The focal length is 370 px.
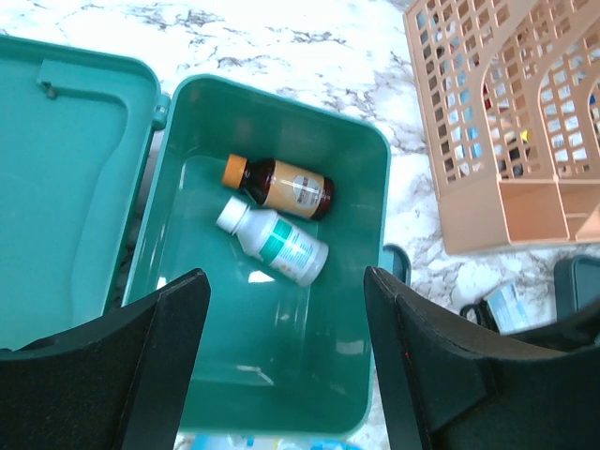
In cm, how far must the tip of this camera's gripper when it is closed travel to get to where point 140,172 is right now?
12.6

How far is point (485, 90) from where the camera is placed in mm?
470

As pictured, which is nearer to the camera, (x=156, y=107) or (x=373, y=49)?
(x=156, y=107)

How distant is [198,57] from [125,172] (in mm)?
206

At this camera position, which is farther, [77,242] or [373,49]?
[373,49]

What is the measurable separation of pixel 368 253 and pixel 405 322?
17.4 centimetres

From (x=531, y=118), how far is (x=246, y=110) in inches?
12.72

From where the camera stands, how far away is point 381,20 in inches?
18.27

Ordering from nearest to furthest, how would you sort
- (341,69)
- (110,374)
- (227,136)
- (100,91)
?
(110,374), (100,91), (227,136), (341,69)

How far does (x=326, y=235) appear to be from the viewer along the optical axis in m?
0.347

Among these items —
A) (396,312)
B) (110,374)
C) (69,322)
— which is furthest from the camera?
(69,322)

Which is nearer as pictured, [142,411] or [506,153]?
[142,411]

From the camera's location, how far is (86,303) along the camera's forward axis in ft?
0.688

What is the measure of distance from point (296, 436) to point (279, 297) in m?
0.148

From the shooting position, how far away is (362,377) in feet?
0.790

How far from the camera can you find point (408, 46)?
0.468 m

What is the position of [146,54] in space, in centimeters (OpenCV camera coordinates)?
(-15.3, -17.1, 35.6)

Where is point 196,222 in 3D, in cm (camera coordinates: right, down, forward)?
(-9.8, -0.7, 33.7)

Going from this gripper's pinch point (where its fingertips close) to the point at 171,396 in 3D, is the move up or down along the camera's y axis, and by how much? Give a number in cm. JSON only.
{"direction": "down", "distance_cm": 3.0}

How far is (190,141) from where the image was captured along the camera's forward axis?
1.055 feet

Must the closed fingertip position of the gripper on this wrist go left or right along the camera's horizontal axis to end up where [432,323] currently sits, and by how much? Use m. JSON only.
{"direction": "right", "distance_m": 0.038}

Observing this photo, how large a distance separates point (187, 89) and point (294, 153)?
4.44 inches

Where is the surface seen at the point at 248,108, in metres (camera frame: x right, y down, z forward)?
(-0.040, -0.089, 0.268)

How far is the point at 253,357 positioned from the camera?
0.331 m

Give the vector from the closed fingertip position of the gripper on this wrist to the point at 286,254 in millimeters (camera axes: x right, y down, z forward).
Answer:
(-7, 2, 165)

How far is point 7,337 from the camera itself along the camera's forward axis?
0.683 feet

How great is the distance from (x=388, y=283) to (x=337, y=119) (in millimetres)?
177
